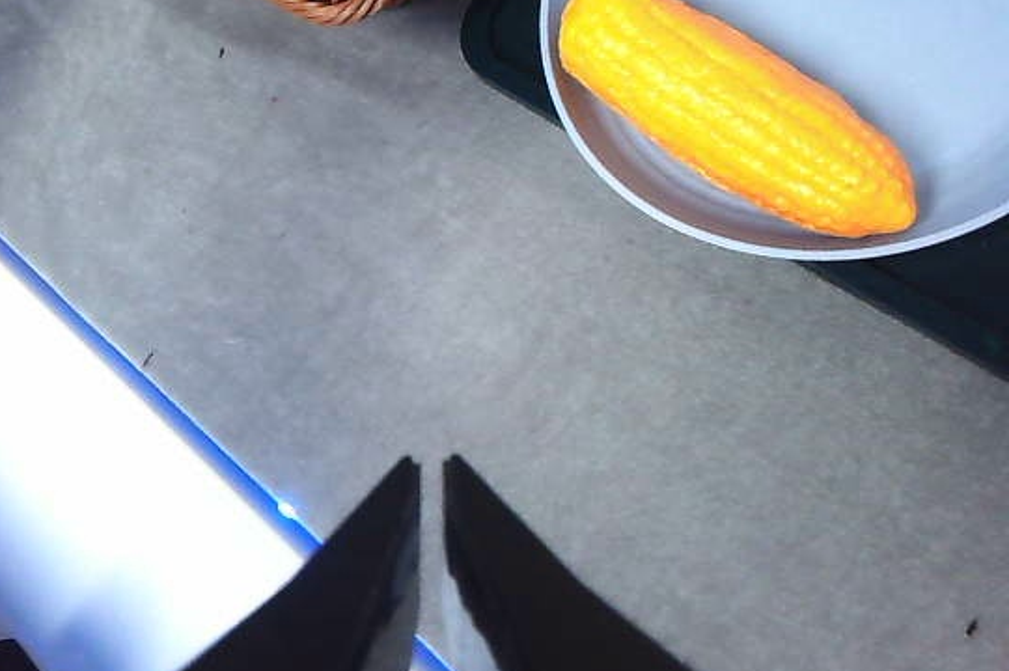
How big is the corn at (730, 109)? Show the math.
Physical span: about 13.5 cm
Edges: (567, 5), (910, 224)
Span in pixels = sqrt((910 - 567)^2 + (224 - 5)^2) = 407 px
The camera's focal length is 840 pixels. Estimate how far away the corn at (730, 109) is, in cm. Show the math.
Depth = focal length * physical span / span in pixels = 840 * 13.5 / 407 = 27.9 cm
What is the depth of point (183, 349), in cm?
40.3
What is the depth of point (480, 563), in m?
0.09
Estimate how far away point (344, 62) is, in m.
0.40
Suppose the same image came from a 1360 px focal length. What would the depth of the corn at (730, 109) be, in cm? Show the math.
Depth = focal length * physical span / span in pixels = 1360 * 13.5 / 407 = 45.1 cm
